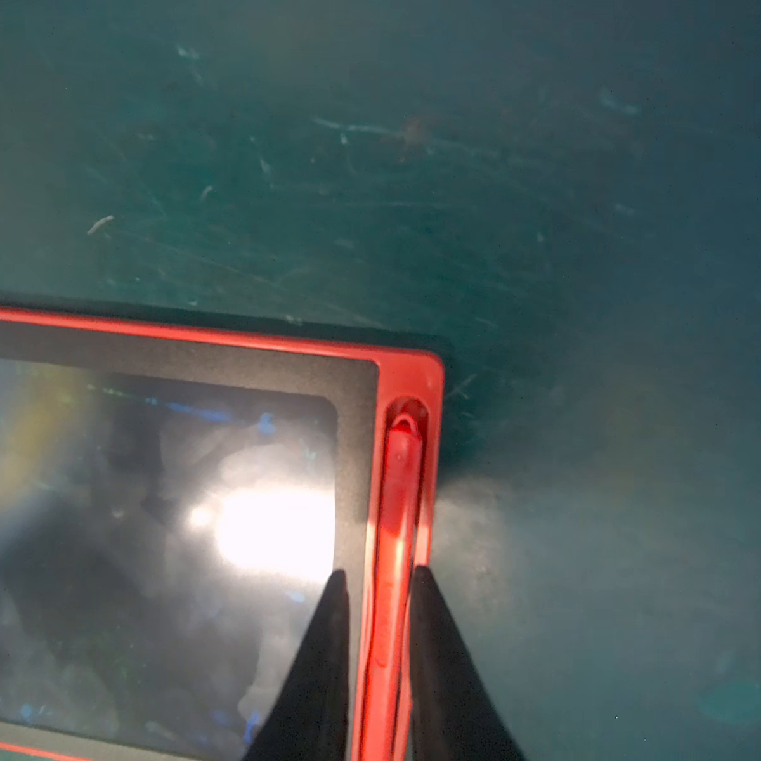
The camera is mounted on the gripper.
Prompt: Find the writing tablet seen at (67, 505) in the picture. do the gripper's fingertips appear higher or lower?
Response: lower

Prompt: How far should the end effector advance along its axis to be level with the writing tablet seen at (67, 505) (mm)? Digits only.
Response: 31

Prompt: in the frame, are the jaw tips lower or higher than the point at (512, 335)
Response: lower

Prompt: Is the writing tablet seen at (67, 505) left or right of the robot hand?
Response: left

